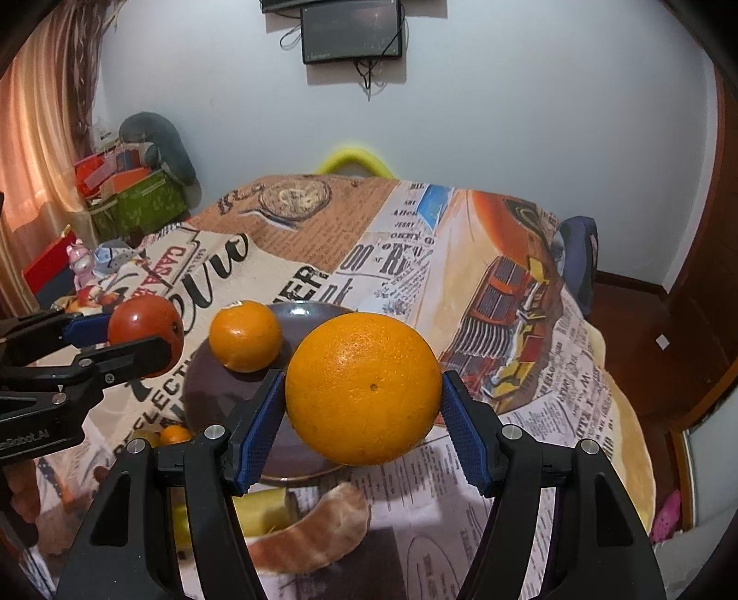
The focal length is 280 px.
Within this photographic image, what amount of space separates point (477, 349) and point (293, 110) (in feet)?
4.080

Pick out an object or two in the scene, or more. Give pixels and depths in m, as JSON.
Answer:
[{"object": "tomato", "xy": [145, 325], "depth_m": 0.114}]

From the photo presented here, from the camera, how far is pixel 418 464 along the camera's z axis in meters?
0.184

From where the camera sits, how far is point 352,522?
139mm

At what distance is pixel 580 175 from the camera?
92.5cm

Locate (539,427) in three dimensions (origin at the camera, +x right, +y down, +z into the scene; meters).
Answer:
(0.150, 0.102, 0.190)

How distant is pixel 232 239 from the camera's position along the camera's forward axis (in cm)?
38.0

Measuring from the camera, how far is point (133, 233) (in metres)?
0.864

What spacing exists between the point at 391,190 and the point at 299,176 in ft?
0.631

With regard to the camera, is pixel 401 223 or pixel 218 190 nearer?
pixel 401 223

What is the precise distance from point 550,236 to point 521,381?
409 mm

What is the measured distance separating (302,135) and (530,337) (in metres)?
1.223

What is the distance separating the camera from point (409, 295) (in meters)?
0.318

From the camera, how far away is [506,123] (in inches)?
35.07

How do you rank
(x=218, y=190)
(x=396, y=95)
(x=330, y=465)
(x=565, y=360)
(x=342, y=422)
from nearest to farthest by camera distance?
(x=342, y=422) < (x=330, y=465) < (x=565, y=360) < (x=396, y=95) < (x=218, y=190)

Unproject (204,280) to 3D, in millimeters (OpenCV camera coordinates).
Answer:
(-204, -33, 331)

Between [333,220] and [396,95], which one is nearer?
[333,220]

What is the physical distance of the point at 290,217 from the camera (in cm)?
44.6
